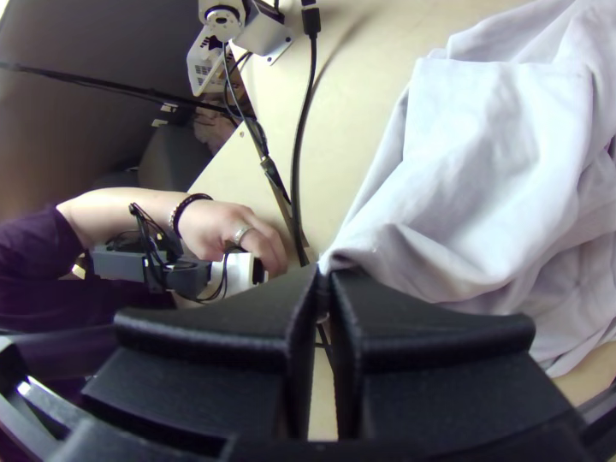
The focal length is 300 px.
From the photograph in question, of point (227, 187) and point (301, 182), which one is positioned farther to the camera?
point (227, 187)

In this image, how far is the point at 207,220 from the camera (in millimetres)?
311

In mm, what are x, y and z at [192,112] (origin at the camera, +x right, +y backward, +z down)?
(-871, -1927, -850)

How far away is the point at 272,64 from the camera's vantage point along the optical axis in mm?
350

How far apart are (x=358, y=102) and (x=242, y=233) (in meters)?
0.178

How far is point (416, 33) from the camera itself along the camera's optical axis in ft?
0.725

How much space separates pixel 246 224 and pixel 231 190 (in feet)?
0.425

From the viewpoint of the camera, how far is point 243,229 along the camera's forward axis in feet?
0.983

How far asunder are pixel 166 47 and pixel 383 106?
164.9 centimetres

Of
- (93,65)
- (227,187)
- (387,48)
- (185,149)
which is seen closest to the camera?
(387,48)

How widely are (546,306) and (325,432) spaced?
31.8 cm

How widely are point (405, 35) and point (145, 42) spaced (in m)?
1.624

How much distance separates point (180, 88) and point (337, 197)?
5.870 feet

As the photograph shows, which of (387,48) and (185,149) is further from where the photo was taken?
(185,149)

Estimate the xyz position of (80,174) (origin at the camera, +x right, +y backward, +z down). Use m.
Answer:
(-1.824, -1.798, -0.381)

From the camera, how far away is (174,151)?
1784 millimetres

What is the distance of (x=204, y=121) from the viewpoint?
1921mm

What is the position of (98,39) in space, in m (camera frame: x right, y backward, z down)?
(-1.141, -1.005, -0.952)

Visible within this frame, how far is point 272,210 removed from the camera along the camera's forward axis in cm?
36.1

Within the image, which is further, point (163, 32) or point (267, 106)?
point (163, 32)

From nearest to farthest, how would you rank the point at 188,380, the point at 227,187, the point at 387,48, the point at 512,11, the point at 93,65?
the point at 188,380, the point at 512,11, the point at 387,48, the point at 227,187, the point at 93,65

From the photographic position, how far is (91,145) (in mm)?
1658

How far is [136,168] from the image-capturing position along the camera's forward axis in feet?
6.909
